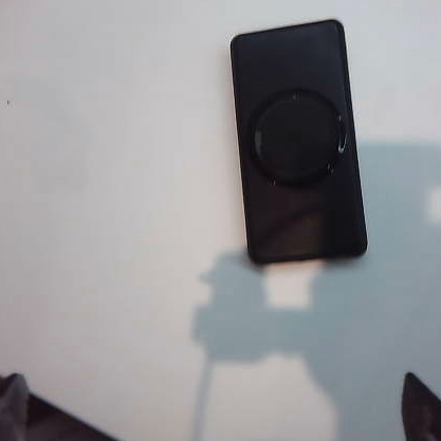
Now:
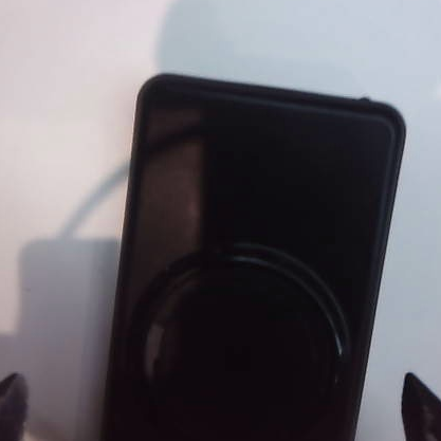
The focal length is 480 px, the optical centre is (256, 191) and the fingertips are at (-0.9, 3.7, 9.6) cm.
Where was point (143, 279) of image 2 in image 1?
[247, 113]
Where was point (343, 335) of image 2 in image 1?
[338, 113]
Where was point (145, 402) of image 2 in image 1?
[259, 167]
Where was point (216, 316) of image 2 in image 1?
[282, 120]
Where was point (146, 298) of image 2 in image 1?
[250, 122]
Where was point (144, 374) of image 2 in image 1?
[256, 153]
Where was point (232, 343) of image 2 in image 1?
[291, 129]
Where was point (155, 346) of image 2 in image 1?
[259, 140]
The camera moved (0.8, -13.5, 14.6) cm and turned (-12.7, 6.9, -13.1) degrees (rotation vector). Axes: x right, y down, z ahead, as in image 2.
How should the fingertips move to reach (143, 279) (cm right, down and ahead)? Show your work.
Match in image 1: (247, 113)
Lens distortion: small
Without the rotation = (247, 113) rotated by (12.7, -6.9, 13.1) degrees = (219, -9)
Disparity in y = -9 − 279 = -288 px
Pixels from centre = -9 − 191 = -200 px
Depth = (focal length × move down − pixels from centre × move ahead) ÷ disparity = (480 × (-13.5) − (-200) × 14.6) ÷ (-288) = (-6480 − (-2920)) ÷ (-288) = -3560 ÷ (-288) = 12.4 cm
Right of the camera = (x − centre x) × depth ÷ focal length = (143 − 256) × 12.4 ÷ 480 = -2.9 cm
Down from the camera = (y − centre y) × depth ÷ focal length = (279 − 191) × 12.4 ÷ 480 = 2.3 cm
From the fingertips = (right, down, depth) − fingertips = (-2.9, 2.3, 12.4) − (-0.9, 3.7, 9.6) = (-2.0, -1.4, 2.8) cm
Is that point where the fingertips would close? no
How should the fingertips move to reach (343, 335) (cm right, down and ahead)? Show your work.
Match in image 1: (338, 113)
Lens distortion: small
Without the rotation = (338, 113) rotated by (12.7, -6.9, 13.1) degrees = (311, 16)
Disparity in y = 16 − 335 = -319 px
Pixels from centre = 16 − 191 = -175 px
Depth = (focal length × move down − pixels from centre × move ahead) ÷ disparity = (480 × (-13.5) − (-175) × 14.6) ÷ (-319) = (-6480 − (-2555)) ÷ (-319) = -3925 ÷ (-319) = 12.3 cm
Right of the camera = (x − centre x) × depth ÷ focal length = (343 − 256) × 12.3 ÷ 480 = 2.2 cm
Down from the camera = (y − centre y) × depth ÷ focal length = (335 − 191) × 12.3 ÷ 480 = 3.7 cm
From the fingertips = (right, down, depth) − fingertips = (2.2, 3.7, 12.3) − (-0.9, 3.7, 9.6) = (3.1, 0.0, 2.7) cm
Is that point where the fingertips would close? no
